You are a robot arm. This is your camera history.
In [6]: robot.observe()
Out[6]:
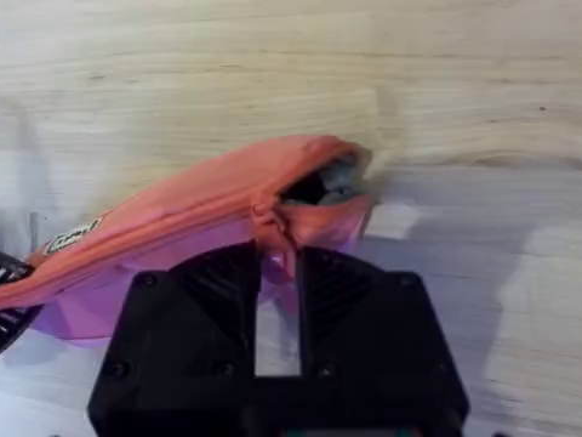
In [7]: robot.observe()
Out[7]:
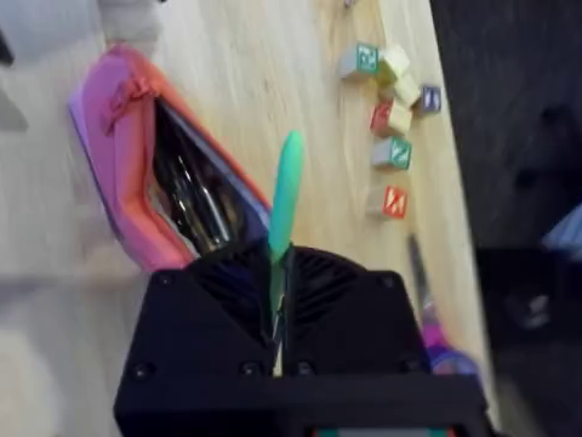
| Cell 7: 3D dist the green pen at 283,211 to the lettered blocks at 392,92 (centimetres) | 37 |
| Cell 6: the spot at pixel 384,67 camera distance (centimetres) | 27 |
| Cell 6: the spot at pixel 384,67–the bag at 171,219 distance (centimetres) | 16 |
